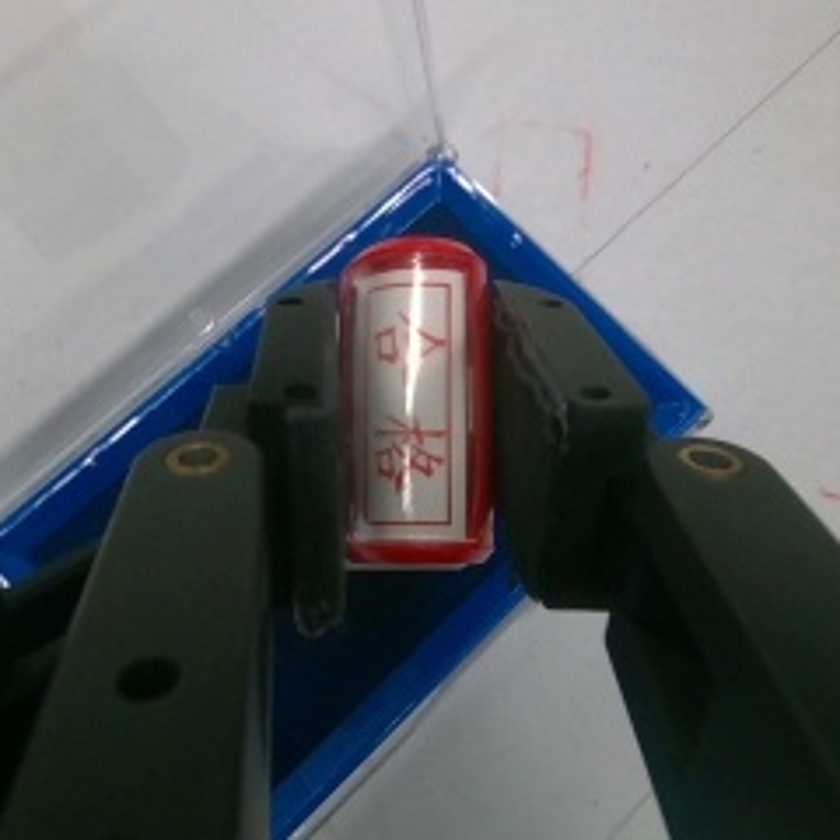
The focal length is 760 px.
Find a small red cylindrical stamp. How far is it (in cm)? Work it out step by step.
Pixel: (414, 285)
Edges: (413, 239), (419, 564)
Size in pixels = sqrt((419 - 413)^2 + (564 - 239)^2) = 325 px
Real size: about 4.6 cm
Depth = focal length * real size / size in pixels = 760 * 4.6 / 325 = 10.8 cm
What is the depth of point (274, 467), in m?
0.086
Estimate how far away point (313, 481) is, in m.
0.086
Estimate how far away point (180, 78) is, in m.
0.193
